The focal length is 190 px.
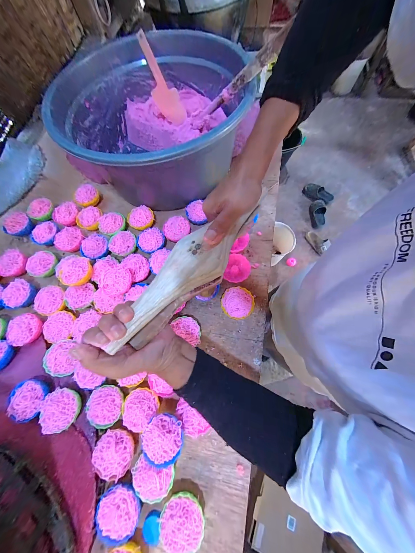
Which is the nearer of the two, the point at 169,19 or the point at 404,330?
the point at 404,330

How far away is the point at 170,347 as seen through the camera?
0.800 ft

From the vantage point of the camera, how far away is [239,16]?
0.72 meters

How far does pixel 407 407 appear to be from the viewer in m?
0.15

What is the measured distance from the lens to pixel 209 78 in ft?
1.49

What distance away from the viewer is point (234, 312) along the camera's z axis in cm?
34.4

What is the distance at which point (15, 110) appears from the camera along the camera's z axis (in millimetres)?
594

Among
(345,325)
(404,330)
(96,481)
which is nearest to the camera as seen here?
(404,330)

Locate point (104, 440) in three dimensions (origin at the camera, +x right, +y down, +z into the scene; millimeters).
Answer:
(-161, 256, 289)

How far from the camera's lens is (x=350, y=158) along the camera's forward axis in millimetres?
1426

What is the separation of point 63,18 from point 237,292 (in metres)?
1.17

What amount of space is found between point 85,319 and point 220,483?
0.35m

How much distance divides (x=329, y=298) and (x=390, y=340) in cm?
7.6

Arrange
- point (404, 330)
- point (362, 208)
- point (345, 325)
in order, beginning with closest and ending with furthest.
point (404, 330) → point (345, 325) → point (362, 208)

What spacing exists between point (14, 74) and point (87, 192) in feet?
1.73

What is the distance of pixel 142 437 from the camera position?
0.28m

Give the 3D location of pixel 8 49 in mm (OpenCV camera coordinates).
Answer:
(-588, -670, 546)

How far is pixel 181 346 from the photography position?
25.9 centimetres

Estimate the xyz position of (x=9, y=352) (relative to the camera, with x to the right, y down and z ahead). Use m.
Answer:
(-0.365, 0.140, 0.341)

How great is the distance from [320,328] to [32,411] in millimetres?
470

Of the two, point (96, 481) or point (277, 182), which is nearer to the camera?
point (96, 481)

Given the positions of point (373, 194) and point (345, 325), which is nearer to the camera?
point (345, 325)

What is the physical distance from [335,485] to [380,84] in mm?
2627
